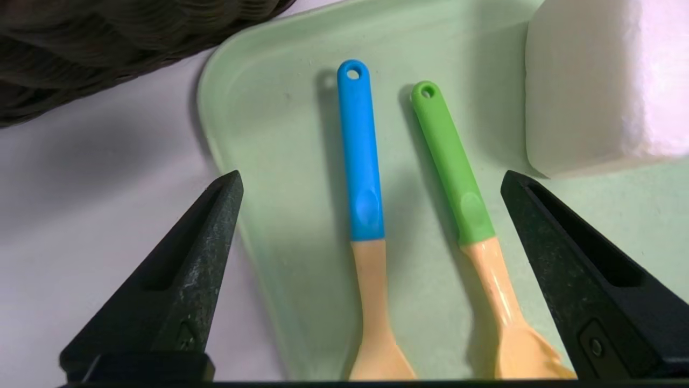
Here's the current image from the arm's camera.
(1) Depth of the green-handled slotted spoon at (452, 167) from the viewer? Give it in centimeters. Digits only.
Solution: 15.9
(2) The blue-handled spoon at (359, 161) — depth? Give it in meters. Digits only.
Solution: 0.151
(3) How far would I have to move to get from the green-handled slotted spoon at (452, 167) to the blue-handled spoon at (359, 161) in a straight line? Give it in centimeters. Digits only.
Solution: 4.4
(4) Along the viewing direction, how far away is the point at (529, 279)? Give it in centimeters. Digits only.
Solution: 16.7
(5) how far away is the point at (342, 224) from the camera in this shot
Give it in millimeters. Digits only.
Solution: 162
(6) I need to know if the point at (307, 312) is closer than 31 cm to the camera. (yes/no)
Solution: yes
